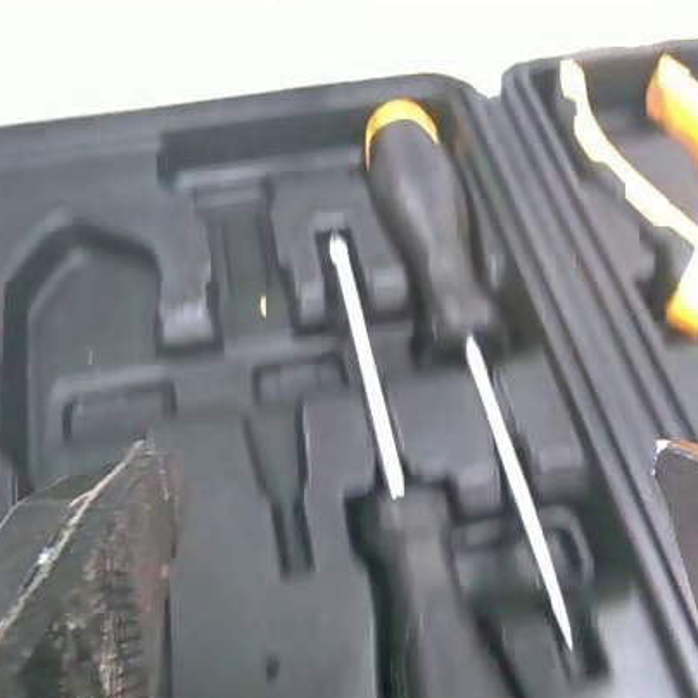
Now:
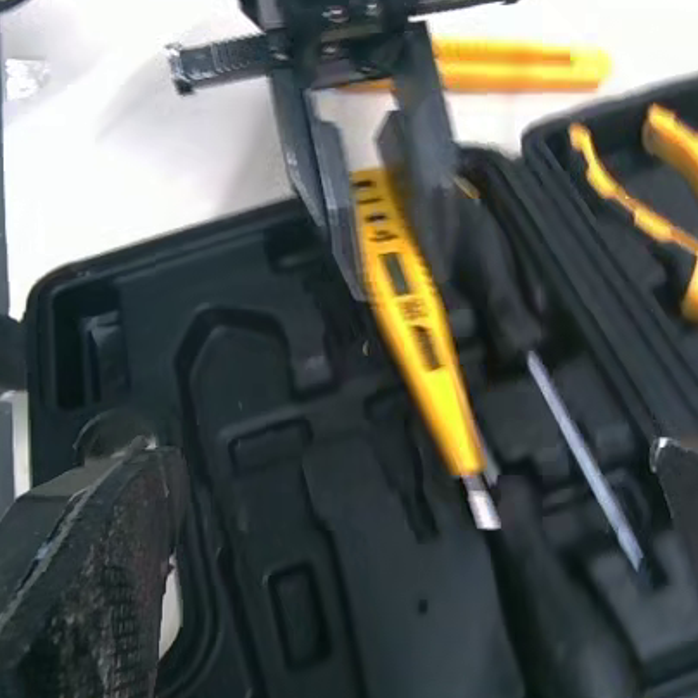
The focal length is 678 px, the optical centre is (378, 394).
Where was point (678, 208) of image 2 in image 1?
[680, 187]
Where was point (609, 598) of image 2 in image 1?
[524, 686]
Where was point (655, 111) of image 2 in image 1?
[666, 64]
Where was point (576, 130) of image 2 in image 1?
[569, 71]
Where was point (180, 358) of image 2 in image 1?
[17, 283]
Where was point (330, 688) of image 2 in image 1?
out of view
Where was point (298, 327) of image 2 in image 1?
[179, 264]
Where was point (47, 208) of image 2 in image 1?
out of view
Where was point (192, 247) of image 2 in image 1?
[65, 144]
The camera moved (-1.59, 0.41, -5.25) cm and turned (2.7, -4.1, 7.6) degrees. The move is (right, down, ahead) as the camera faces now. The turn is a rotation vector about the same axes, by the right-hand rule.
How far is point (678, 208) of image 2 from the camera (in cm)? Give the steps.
Match in image 1: (680, 187)
Lens distortion: small
With the camera's turn undone = (680, 187) rotated by (-2.7, 4.1, -7.6) degrees = (706, 173)
Parallax in y = 173 - 208 = -35 px
Pixels from centre = 173 - 394 = -221 px
Depth = (focal length * move down - pixels from centre * move ahead) / parallax = (678 * 0.41 - (-221) * (-5.25)) / (-35) = (277.98 - 1160.25) / (-35) = -882.27 / (-35) = 25.2 cm
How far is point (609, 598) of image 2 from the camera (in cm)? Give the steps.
Match in image 1: (524, 686)
Lens distortion: small
With the camera's turn undone = (524, 686) rotated by (-2.7, 4.1, -7.6) degrees = (621, 705)
Parallax in y = 705 - 598 = 107 px
Pixels from centre = 705 - 394 = 311 px
Depth = (focal length * move down - pixels from centre * move ahead) / parallax = (678 * 0.41 - 311 * (-5.25)) / 107 = (277.98 - (-1632.75)) / 107 = 1910.73 / 107 = 17.9 cm
